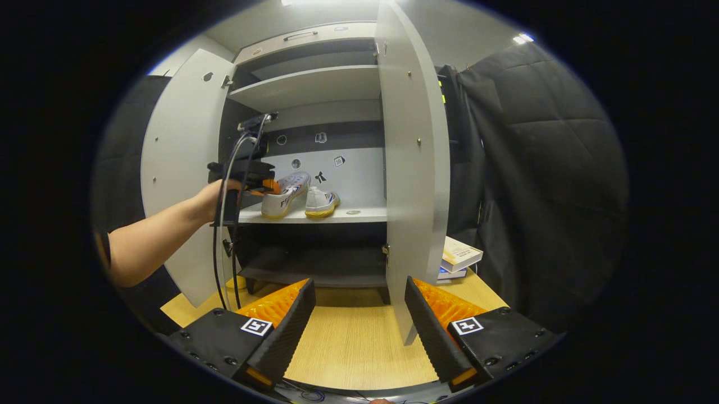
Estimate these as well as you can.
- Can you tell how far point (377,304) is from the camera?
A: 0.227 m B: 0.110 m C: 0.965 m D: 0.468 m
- D
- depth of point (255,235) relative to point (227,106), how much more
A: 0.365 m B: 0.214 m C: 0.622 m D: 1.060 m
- B
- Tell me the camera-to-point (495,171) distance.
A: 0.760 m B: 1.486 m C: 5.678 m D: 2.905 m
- A
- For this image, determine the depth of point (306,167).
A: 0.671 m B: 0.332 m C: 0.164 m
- A
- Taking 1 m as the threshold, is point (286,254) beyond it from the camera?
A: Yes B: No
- B
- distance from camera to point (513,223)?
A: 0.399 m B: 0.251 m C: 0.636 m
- C
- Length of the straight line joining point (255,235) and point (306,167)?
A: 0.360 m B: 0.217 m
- A
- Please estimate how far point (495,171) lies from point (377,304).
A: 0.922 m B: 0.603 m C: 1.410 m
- A
